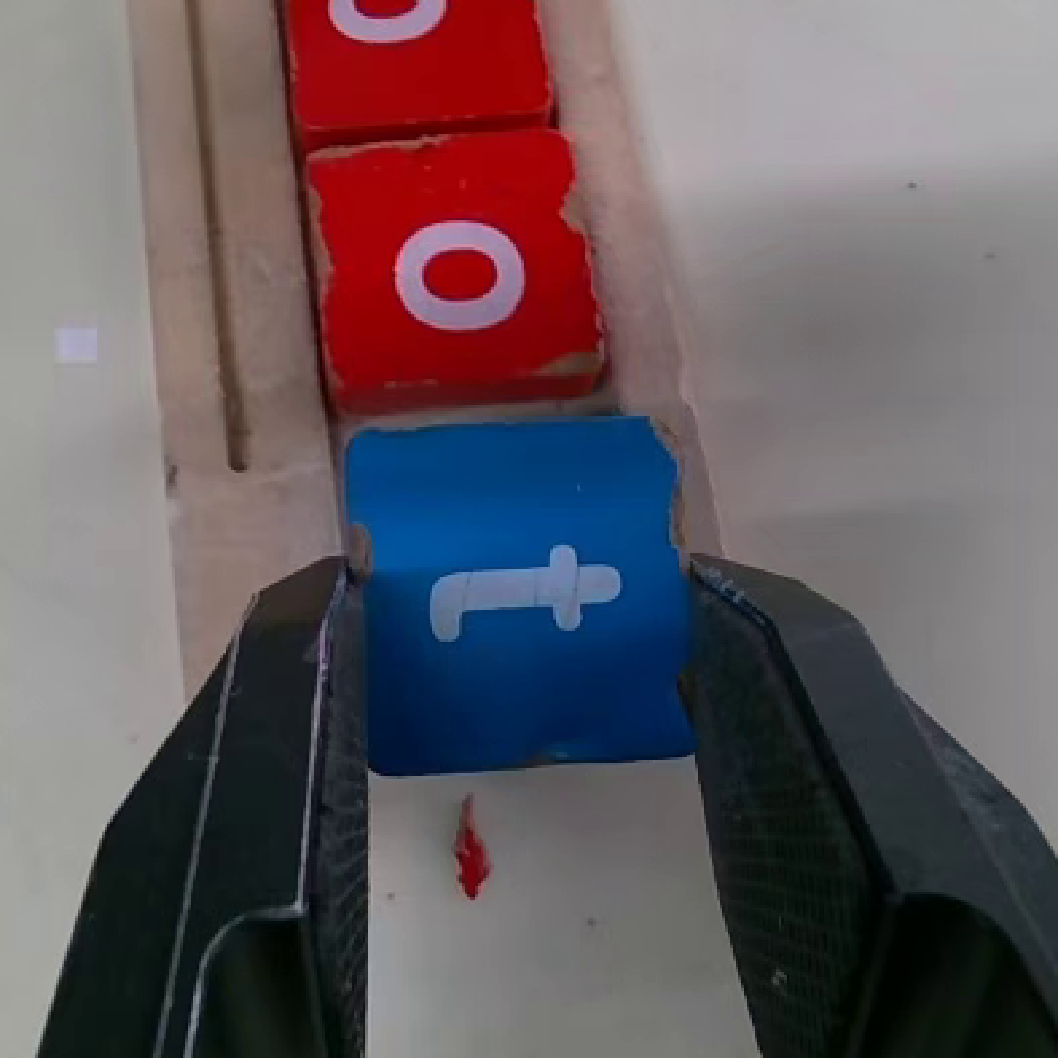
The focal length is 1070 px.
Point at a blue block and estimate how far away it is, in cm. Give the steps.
Location: (527, 597)
Edges: (507, 424), (532, 761)
Size in the image = √((532 − 507)² + (761 − 424)²) = 338 px
Physical size ≈ 3.2 cm
Depth = focal length × physical size / size in the image = 1070 × 3.2 / 338 = 10.1 cm
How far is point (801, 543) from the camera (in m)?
0.118
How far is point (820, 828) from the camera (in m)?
0.065
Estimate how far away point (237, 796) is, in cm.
6.6
